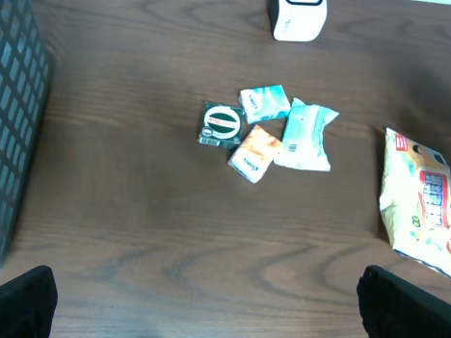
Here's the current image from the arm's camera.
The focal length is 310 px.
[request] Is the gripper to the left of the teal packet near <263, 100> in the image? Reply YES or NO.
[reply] YES
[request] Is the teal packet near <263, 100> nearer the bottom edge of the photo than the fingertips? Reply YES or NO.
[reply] NO
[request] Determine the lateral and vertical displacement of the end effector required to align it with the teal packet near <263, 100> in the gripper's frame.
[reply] right: 0.092 m, down: 0.042 m
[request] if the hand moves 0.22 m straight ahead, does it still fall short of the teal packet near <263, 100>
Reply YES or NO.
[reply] YES
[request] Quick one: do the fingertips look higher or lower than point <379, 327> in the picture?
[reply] higher
